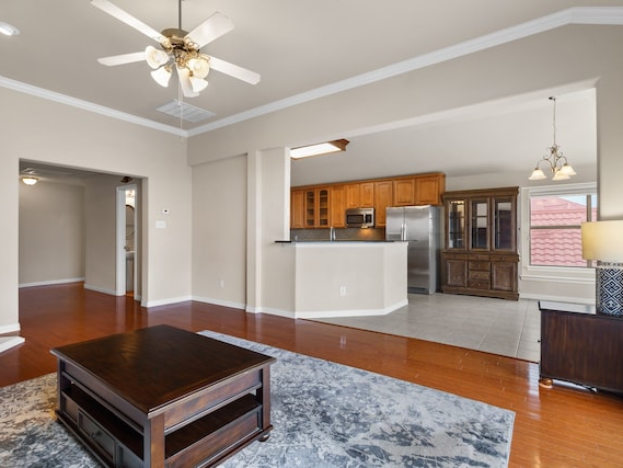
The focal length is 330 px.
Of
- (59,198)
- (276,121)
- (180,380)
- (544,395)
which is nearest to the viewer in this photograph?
(180,380)

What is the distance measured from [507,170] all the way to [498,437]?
5.59m

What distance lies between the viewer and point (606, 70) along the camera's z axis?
8.21 feet

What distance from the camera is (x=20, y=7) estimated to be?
2.71 metres

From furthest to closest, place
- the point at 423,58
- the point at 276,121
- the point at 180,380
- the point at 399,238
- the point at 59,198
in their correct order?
the point at 59,198, the point at 399,238, the point at 276,121, the point at 423,58, the point at 180,380

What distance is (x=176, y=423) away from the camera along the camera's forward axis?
1529 mm

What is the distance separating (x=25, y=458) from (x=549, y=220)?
7481mm

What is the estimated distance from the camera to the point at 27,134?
13.8ft

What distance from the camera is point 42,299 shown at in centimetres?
613

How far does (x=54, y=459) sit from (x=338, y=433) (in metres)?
1.50

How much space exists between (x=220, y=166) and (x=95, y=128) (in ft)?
5.86

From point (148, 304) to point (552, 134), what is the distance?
698cm

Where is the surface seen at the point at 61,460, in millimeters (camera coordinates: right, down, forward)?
(-1286, 1171, 1723)

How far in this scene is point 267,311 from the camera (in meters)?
4.85

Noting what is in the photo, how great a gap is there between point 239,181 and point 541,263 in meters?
5.75

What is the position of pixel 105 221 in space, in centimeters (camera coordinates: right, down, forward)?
(-422, -25, 683)

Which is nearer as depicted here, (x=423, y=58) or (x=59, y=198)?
(x=423, y=58)

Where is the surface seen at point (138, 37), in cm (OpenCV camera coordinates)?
(-162, -184, 312)

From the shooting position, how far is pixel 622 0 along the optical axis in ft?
7.66

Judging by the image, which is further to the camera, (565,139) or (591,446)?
(565,139)

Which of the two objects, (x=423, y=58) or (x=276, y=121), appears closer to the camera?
(x=423, y=58)

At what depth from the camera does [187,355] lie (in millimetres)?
1979

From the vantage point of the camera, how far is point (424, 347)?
3297mm
